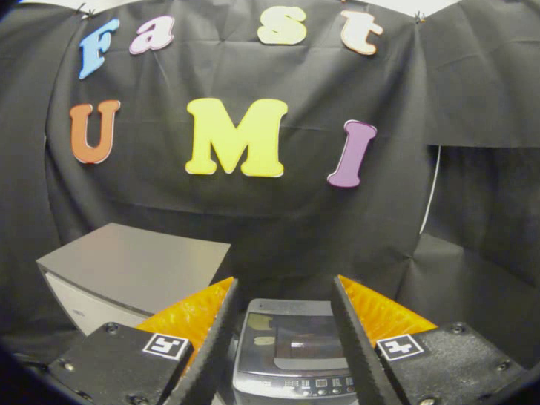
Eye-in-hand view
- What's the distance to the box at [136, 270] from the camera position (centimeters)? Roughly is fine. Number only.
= 38
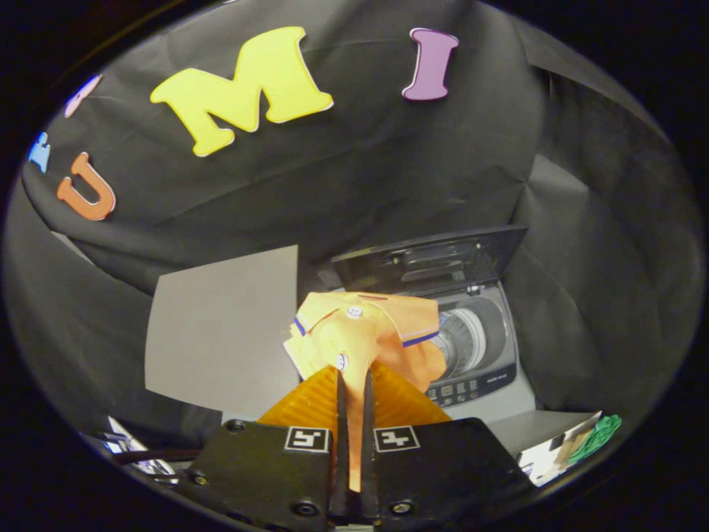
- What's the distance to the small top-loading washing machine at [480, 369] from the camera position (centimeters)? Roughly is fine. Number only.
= 44
